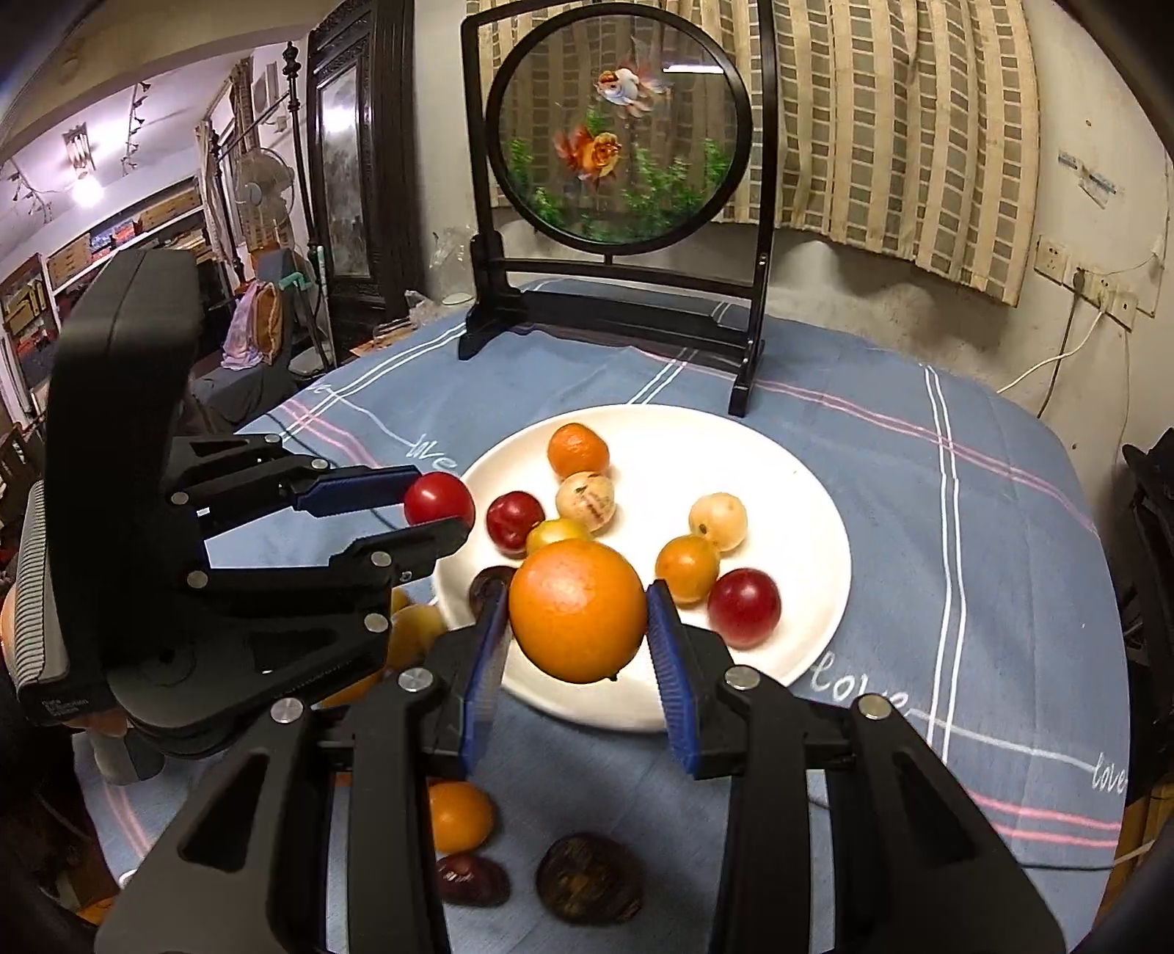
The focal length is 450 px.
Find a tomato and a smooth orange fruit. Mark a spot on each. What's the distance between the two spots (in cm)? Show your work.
Tomato: at (438, 494), depth ~ 17.9 cm
Smooth orange fruit: at (577, 597), depth ~ 10.2 cm
Gap across the image ~ 6.1 cm
Depth gap = 17.9 - 10.2 = 7.7 cm
Distance = sqrt(gap across the image**2 + depth gap**2) = sqrt(6.1**2 + 7.7**2) = 9.8 cm
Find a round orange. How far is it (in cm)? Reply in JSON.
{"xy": [462, 809], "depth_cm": 14.8}
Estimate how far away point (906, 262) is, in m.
0.706
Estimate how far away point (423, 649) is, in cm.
20.8
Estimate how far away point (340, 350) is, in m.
1.731
